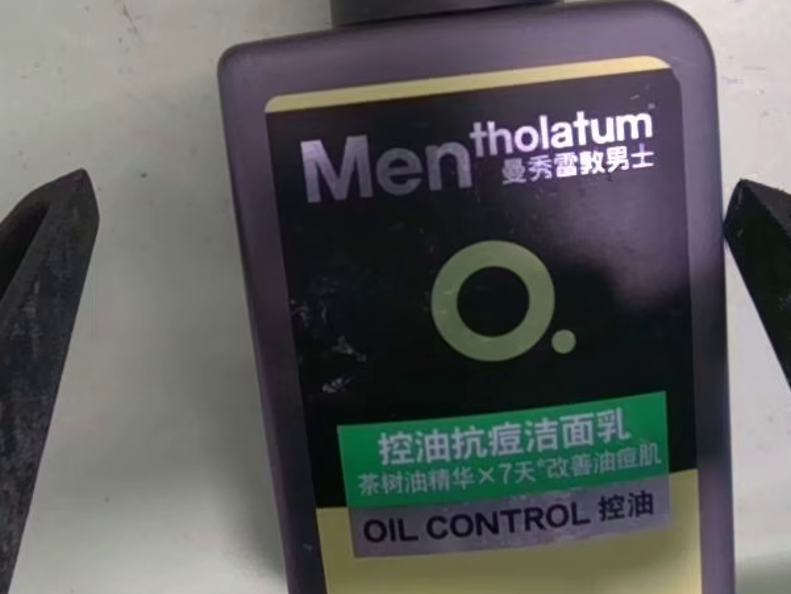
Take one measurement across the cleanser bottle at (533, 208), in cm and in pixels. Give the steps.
Physical size ≈ 6.2 cm
Opposite edges: (239, 234), (721, 192)
Size in pixels = √((721 - 239)² + (234 - 192)²) = 484 px
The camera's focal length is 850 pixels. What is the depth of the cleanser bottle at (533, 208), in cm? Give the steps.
Depth = focal length × physical size / size in pixels = 850 × 6.2 / 484 = 10.9 cm
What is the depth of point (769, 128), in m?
0.141
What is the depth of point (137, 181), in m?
0.143
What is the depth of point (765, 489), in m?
0.152
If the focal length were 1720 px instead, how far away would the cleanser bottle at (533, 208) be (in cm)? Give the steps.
Depth = focal length × physical size / size in pixels = 1720 × 6.2 / 484 = 22.0 cm
